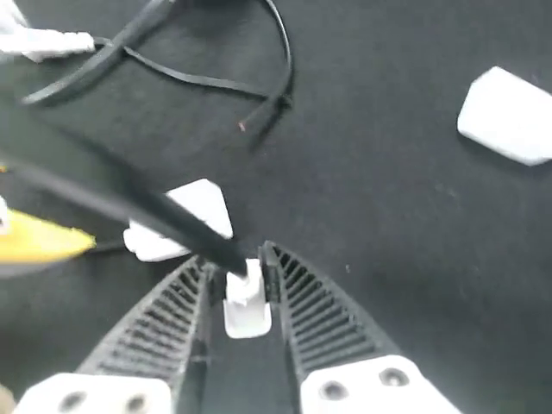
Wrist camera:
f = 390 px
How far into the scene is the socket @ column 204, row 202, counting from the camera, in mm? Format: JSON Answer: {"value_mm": 200}
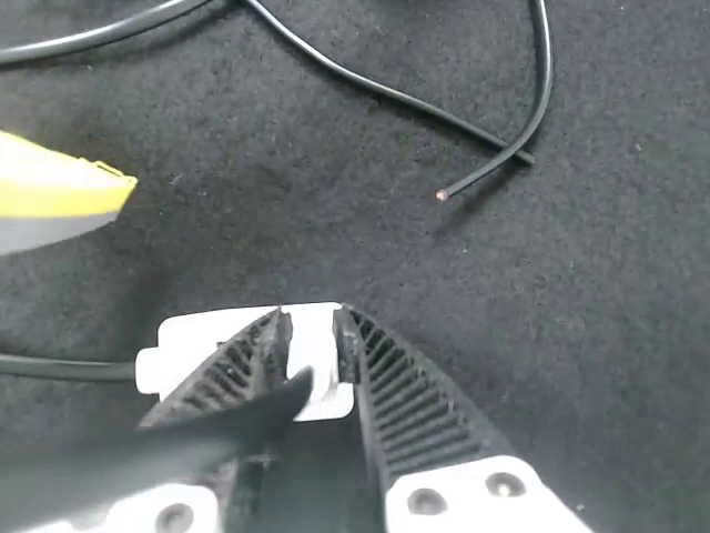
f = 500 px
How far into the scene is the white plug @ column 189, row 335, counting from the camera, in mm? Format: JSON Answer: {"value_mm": 128}
